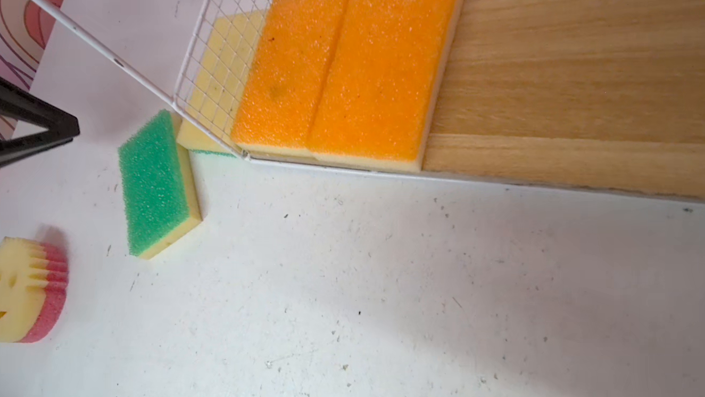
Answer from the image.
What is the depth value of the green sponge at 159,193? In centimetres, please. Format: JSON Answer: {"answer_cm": 31.1}
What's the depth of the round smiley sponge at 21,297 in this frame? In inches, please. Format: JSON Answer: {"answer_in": 13.8}
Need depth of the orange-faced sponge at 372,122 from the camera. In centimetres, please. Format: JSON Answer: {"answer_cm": 21.2}
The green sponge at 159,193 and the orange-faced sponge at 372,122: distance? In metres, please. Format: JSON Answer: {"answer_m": 0.196}
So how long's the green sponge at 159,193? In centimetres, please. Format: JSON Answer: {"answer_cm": 11.7}
